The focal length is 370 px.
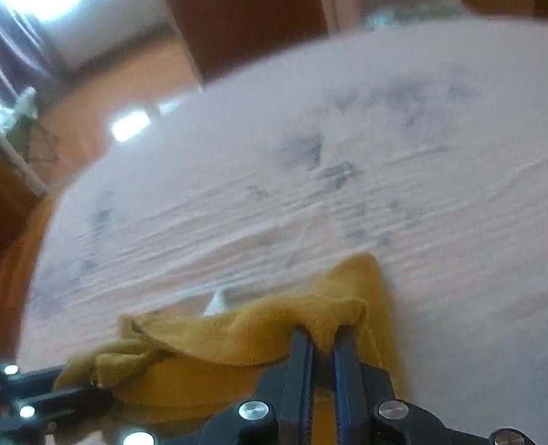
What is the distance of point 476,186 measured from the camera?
271mm

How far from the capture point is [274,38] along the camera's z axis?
4.891 ft

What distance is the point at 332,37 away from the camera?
1.678ft

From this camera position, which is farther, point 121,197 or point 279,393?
point 121,197

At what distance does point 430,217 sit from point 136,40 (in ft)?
12.862

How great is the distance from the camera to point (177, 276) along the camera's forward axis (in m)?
0.309

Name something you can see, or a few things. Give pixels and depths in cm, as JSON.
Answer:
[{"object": "garment", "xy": [210, 340], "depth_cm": 16.4}, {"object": "bed sheet", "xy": [544, 219], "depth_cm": 23.1}]

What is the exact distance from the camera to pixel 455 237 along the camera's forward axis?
0.818ft

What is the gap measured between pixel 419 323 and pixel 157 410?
0.165 meters

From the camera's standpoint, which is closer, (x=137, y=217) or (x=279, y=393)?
(x=279, y=393)

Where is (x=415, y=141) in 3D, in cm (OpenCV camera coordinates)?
(12.9, -7.6, 32.3)

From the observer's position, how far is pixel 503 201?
254 millimetres

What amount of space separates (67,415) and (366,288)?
184 millimetres

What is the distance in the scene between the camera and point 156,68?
2757 millimetres

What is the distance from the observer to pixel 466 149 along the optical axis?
29.9cm

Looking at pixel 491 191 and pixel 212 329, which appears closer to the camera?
pixel 212 329

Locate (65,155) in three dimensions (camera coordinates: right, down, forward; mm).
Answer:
(-1486, -475, 2325)

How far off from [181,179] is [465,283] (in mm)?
295
